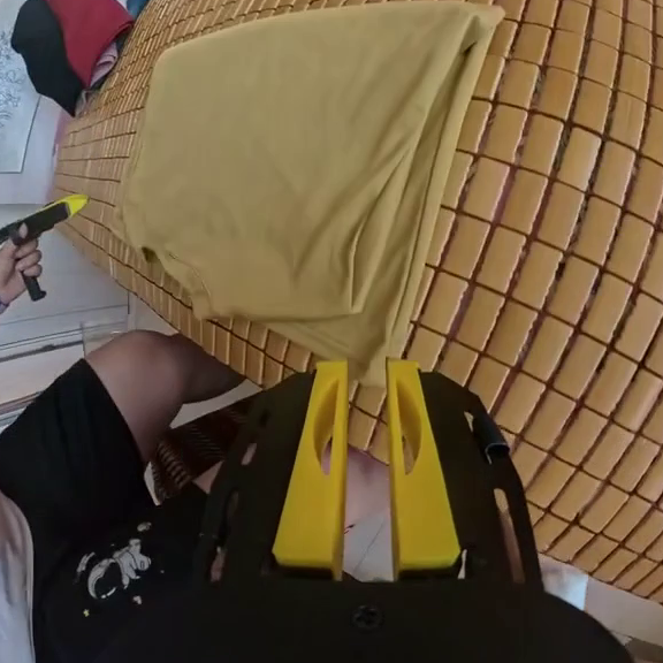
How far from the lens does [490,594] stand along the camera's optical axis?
39 mm

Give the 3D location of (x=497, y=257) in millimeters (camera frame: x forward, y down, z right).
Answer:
(173, -46, 98)

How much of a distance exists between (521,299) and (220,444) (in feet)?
1.637

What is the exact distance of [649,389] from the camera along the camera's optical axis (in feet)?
0.418

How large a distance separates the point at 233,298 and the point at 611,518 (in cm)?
35.8

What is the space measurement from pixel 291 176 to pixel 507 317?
195 mm

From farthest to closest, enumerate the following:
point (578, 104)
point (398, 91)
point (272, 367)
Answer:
point (272, 367) → point (398, 91) → point (578, 104)

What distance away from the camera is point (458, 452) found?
7.3 centimetres

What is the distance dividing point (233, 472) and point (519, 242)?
18.5cm

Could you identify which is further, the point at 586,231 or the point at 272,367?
the point at 272,367

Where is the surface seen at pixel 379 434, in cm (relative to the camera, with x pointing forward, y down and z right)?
(23.2, 7.7, 3.5)

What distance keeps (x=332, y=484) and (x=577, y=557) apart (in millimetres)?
235

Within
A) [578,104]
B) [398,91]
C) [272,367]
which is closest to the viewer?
[578,104]

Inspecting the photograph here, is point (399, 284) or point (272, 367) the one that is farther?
point (272, 367)

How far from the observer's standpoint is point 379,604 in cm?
4.1

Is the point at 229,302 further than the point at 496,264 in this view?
Yes

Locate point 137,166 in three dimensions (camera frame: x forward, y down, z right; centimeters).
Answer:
(39.0, -23.9, -28.2)

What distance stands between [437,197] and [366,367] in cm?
12.4

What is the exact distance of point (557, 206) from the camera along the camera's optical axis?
5.91 inches

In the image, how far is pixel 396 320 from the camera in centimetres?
21.2

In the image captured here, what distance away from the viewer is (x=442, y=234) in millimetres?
190

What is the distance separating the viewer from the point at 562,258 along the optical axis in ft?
0.502

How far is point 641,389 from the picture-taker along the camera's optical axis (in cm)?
13.1
